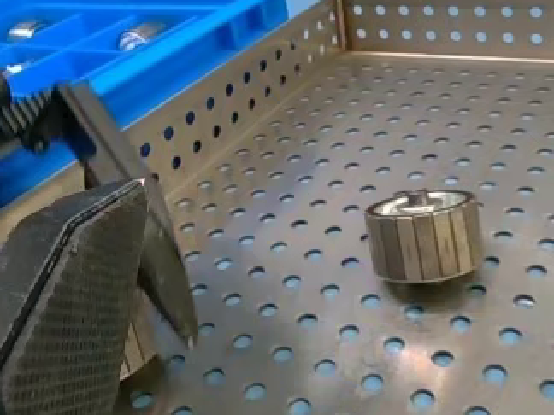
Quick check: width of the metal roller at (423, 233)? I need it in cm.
3.4 centimeters
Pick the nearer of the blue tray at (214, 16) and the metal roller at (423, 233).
the metal roller
